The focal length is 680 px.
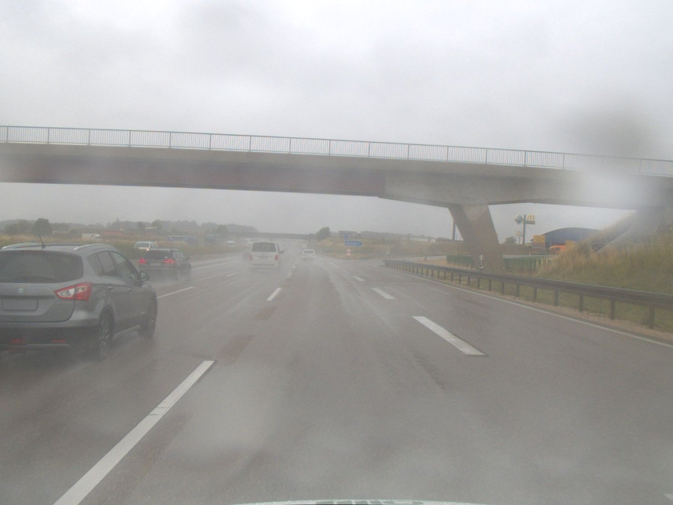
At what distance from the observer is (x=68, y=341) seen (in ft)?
24.6

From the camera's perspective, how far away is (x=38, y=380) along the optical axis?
6.82m

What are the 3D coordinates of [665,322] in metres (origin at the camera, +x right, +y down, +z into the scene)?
(8.21, 1.65, 16.99)

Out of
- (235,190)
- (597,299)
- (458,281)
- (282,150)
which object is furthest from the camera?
(235,190)

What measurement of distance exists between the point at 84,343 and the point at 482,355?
5.91m

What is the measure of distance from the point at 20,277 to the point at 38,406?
1.25 meters

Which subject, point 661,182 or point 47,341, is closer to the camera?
point 47,341

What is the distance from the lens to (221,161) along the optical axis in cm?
4205

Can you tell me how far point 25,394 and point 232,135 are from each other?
36560 millimetres

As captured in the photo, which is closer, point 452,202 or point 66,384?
point 66,384

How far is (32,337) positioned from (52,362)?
317 millimetres

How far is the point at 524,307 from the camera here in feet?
63.0

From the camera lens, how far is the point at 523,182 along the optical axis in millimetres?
44181

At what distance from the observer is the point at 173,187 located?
152ft

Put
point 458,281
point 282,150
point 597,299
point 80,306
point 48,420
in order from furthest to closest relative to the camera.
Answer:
point 282,150 → point 458,281 → point 597,299 → point 80,306 → point 48,420

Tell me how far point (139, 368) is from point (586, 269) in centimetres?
2519

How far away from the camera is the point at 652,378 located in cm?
859

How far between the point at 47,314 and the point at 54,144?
38.3m

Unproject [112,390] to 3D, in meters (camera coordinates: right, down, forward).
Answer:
(-2.41, 1.42, 7.34)

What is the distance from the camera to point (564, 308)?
19.4 m

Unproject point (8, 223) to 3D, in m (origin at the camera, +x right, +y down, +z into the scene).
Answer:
(-3.34, -0.28, 6.90)

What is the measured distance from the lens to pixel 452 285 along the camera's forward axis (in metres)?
31.0
